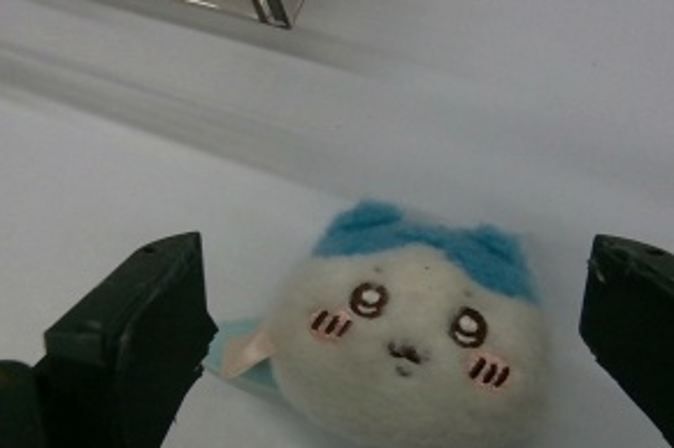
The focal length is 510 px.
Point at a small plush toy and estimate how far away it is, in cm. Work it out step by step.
Position in the image: (400, 335)
Opposite edges: (279, 304), (545, 360)
Size in pixels = sqrt((545 - 279)**2 + (360 - 304)**2) = 272 px
Physical size ~ 5.7 cm
Depth = focal length * physical size / size in pixels = 510 * 5.7 / 272 = 10.7 cm
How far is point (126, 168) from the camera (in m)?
0.161
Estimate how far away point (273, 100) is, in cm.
16.3
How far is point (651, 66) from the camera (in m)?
0.152
